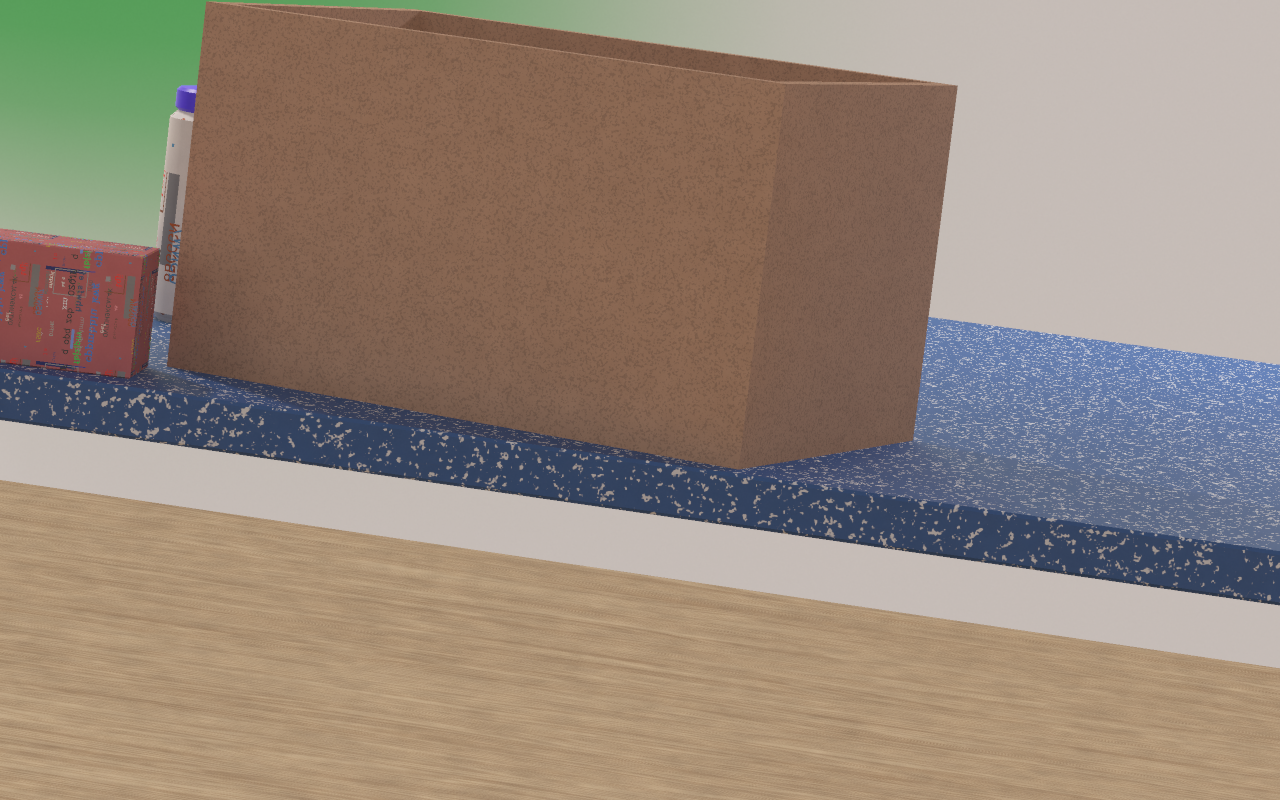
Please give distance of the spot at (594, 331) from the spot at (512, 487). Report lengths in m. 0.10
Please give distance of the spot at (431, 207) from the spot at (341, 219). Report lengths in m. 0.06
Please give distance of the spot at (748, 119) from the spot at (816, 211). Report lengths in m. 0.09
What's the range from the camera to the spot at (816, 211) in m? 2.77
